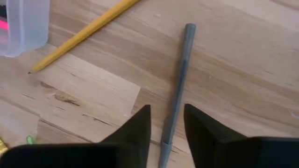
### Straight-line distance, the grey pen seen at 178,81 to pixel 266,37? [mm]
72 mm

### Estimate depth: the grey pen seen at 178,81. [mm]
132 mm

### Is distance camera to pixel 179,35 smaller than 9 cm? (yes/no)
No

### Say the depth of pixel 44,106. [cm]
17.5 cm

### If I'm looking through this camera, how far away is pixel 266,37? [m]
0.110 m

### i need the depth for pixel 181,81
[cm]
13.1 cm

